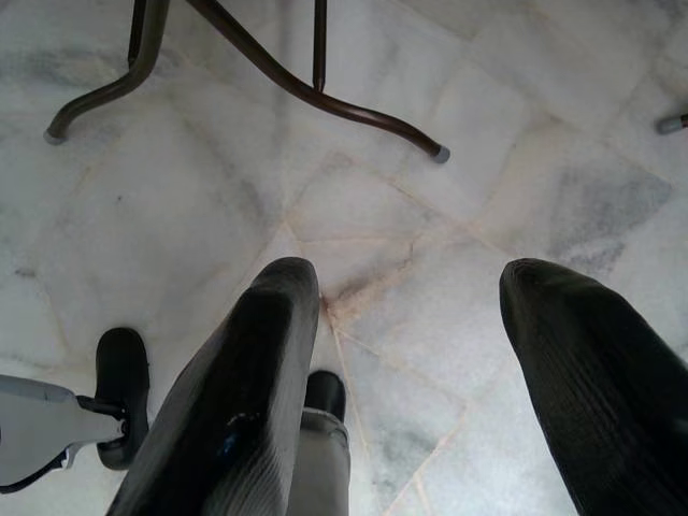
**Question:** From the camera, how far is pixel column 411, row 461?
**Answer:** 24.5 in.

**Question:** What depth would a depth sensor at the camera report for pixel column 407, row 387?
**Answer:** 25.2 in.

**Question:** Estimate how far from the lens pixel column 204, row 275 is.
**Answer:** 26.5 in.

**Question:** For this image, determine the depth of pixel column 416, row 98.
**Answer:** 29.0 in.

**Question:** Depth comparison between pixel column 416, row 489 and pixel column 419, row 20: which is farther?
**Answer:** Pixel column 419, row 20.

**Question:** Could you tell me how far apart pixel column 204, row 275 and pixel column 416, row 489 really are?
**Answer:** 17.3 in.

